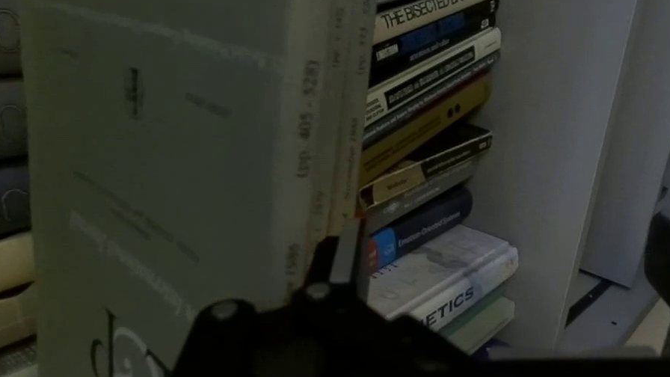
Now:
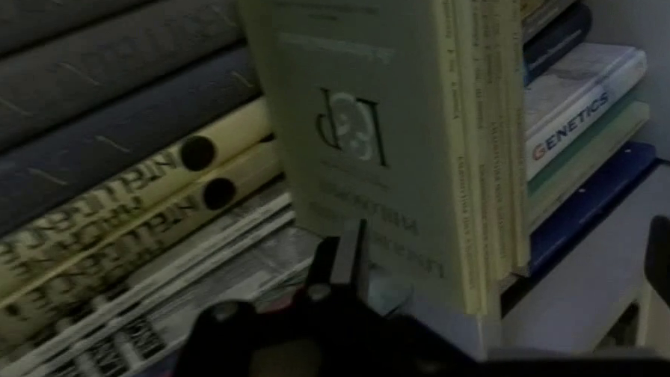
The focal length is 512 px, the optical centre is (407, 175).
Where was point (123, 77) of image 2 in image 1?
out of view
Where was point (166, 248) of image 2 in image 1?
out of view
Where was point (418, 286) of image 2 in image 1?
out of view
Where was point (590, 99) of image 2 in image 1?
[455, 292]
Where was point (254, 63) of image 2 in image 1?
[12, 194]
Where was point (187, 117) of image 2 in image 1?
out of view
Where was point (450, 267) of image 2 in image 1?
out of view
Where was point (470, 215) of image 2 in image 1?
out of view
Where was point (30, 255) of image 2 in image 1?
out of view
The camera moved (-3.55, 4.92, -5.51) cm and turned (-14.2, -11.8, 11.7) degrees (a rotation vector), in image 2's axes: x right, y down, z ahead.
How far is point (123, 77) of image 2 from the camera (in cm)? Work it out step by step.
Same point in image 1: out of view, so can't triangulate
Estimated depth ≈ 28.2 cm
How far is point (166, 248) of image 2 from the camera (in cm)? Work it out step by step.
Same point in image 1: out of view, so can't triangulate
Estimated depth ≈ 32.7 cm
